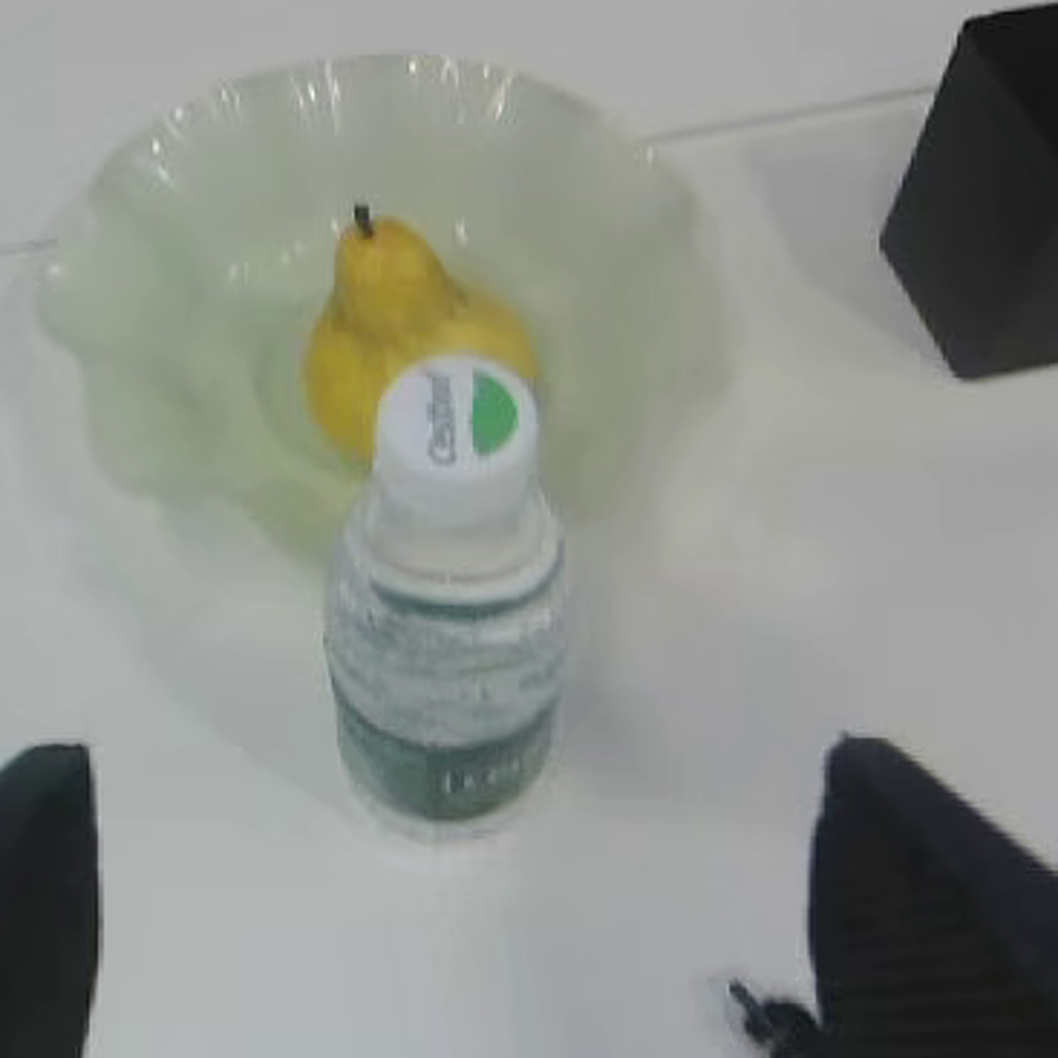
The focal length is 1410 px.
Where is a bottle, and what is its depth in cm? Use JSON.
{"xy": [448, 575], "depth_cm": 28.9}
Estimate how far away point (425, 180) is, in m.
0.525
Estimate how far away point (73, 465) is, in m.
0.479
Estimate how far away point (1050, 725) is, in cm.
42.4
